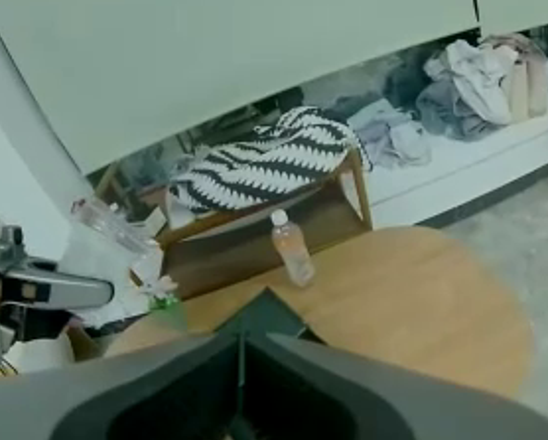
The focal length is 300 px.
Distance from camera: which is greater, the surface at (x=87, y=271) or the surface at (x=456, y=141)? The surface at (x=456, y=141) is further.
The surface at (x=85, y=131) to the surface at (x=456, y=141), how far? (in m) 1.455 m or so.
Which one is more distant from the lens: the surface at (x=200, y=216) or the surface at (x=160, y=75)? The surface at (x=160, y=75) sits farther back.
How far is the surface at (x=85, y=131) from me, looking through this camera? (in m) I'd estimate 0.992 m.
